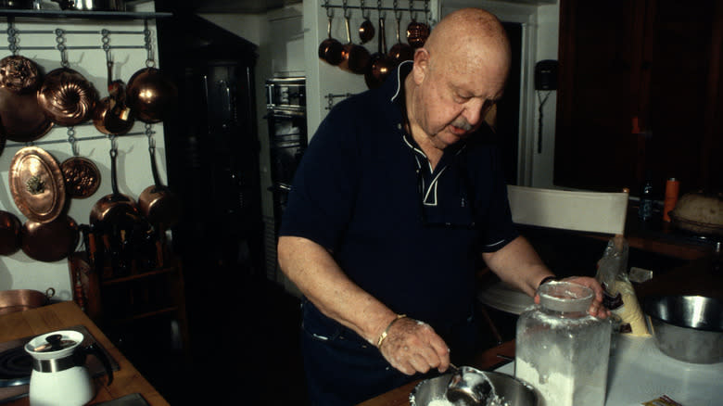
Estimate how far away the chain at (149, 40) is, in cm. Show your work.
Edges: (147, 19), (150, 67)
Physical size ~ 25.7 cm
Size in pixels = sqrt((150 - 147)**2 + (67 - 19)**2) = 48 px
Focal length ~ 590 px
Depth = focal length * physical size / size in pixels = 590 * 25.7 / 48 = 315.9 cm
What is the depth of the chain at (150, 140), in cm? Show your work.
Edges: (148, 123), (153, 152)
Physical size ~ 16.3 cm
Size in pixels = sqrt((153 - 148)**2 + (152 - 123)**2) = 29 px
Depth = focal length * physical size / size in pixels = 590 * 16.3 / 29 = 331.6 cm
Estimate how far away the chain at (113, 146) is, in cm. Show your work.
Edges: (111, 134), (114, 161)
Physical size ~ 14.3 cm
Size in pixels = sqrt((114 - 111)**2 + (161 - 134)**2) = 27 px
Depth = focal length * physical size / size in pixels = 590 * 14.3 / 27 = 312.5 cm
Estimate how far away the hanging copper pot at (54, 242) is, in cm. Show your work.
Edges: (22, 239), (79, 239)
Physical size ~ 29.3 cm
Size in pixels = 79 - 22 = 57 px
Depth = focal length * physical size / size in pixels = 590 * 29.3 / 57 = 303.3 cm
